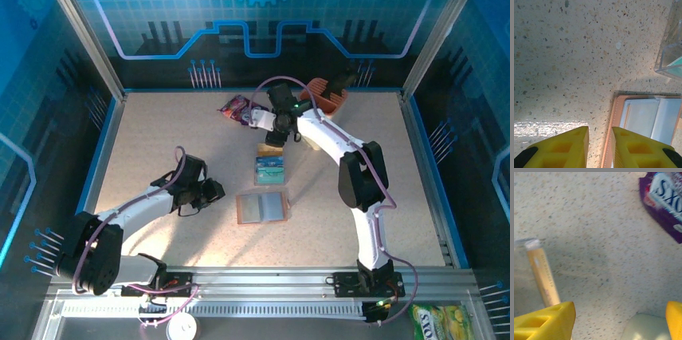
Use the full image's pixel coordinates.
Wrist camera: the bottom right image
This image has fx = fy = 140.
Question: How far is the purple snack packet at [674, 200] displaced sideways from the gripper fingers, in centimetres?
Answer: I'd say 7.3 cm to the right.

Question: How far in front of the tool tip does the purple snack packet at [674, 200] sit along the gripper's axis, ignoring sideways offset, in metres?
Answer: 0.132 m along the approach axis.

